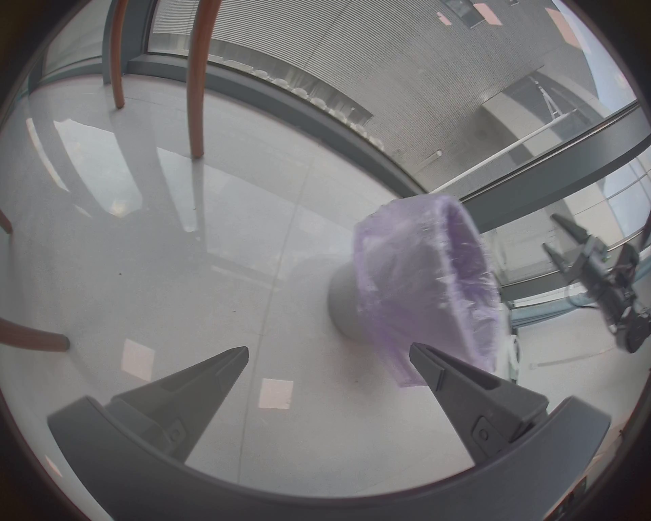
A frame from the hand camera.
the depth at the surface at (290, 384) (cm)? Estimated at 25.1 centimetres.
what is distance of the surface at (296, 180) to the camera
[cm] About 36.8 centimetres.
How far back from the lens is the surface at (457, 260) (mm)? It's roughly 258 millimetres from the lens.
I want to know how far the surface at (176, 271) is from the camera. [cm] The camera is 21.5 centimetres from the surface at (176, 271).
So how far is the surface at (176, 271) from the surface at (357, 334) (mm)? Approximately 322 millimetres.
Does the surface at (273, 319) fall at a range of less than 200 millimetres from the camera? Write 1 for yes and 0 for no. 0
